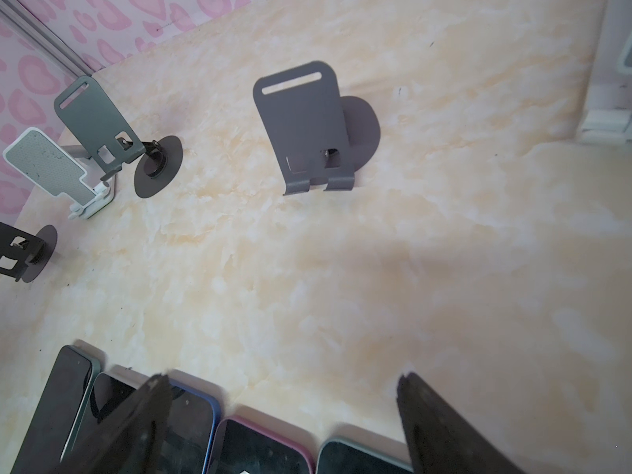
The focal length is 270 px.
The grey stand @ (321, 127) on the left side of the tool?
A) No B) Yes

A

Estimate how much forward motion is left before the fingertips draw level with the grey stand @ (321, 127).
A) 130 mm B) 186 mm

A

